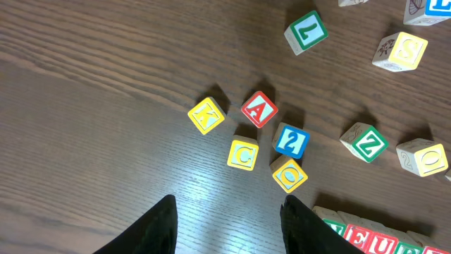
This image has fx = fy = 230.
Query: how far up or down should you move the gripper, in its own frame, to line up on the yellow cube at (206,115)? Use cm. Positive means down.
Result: +2.5
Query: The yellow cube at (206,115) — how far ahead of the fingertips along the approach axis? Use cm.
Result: 15.6
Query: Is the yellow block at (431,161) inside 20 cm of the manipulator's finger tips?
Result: Nope.
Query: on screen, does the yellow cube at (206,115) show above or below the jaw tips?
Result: Above.
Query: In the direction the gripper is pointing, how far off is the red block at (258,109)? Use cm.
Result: 15.6
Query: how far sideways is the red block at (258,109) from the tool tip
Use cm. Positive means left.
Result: -3.4
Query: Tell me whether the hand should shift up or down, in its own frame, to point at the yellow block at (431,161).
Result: down
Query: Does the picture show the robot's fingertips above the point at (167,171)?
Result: Nope.
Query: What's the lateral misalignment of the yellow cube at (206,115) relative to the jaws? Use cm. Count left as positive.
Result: +2.2
